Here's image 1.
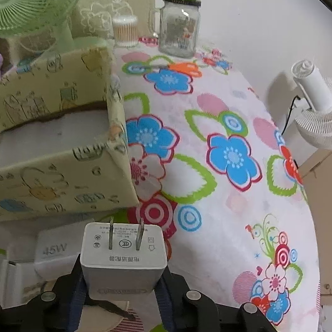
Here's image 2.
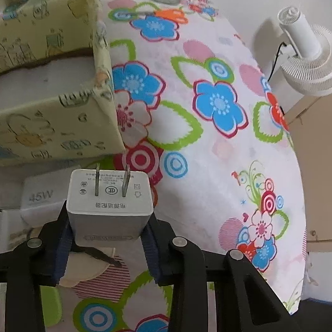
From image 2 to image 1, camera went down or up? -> up
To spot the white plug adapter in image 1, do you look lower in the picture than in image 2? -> yes
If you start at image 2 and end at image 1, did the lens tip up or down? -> up
